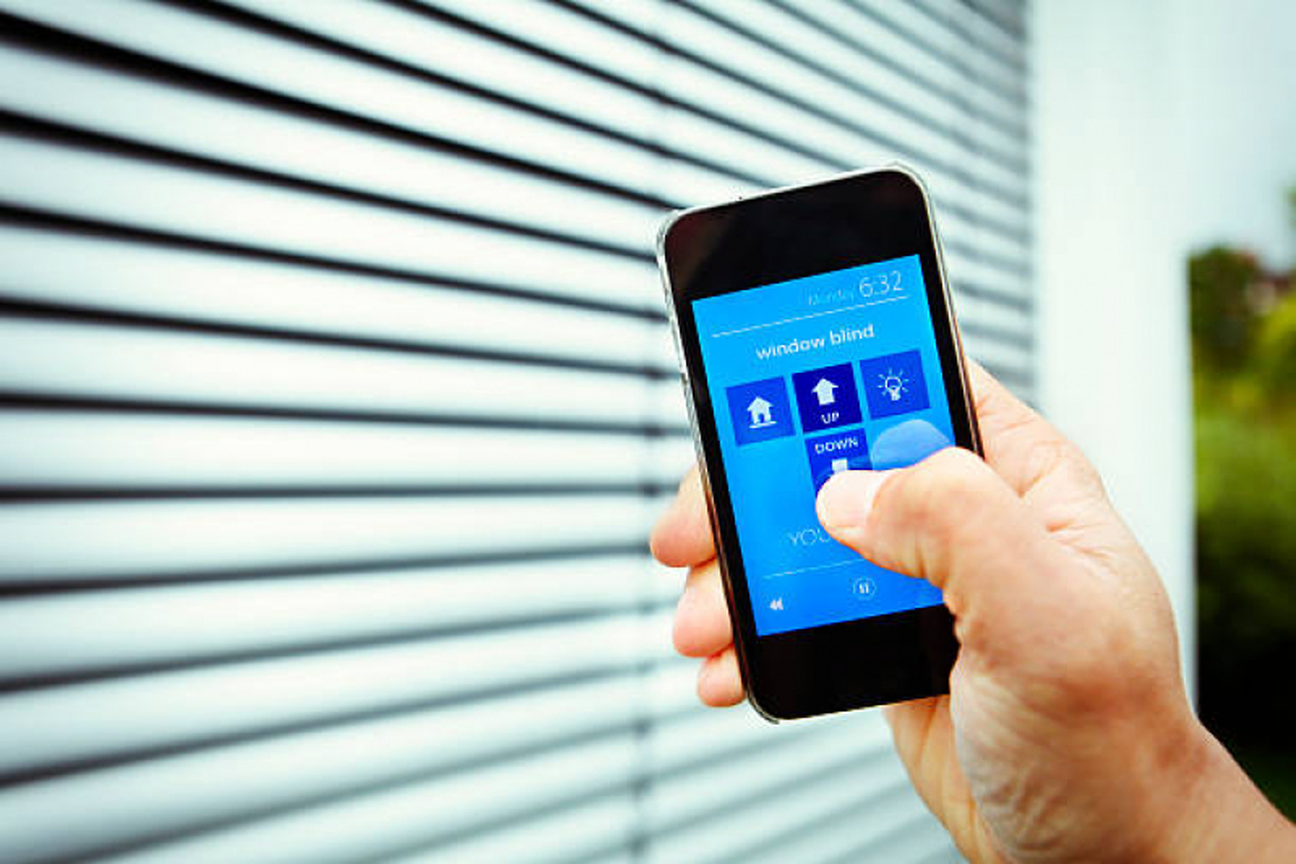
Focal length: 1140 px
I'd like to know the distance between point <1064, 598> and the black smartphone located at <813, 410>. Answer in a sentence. The Euclidean distance from point <1064, 598> to the black smartphone located at <813, 410> measures 6.2 centimeters.
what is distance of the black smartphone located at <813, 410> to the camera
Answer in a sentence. The image puts the black smartphone located at <813, 410> at a depth of 24.0 centimeters.
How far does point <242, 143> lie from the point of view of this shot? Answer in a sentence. Point <242, 143> appears at a camera distance of 24.2 centimeters.
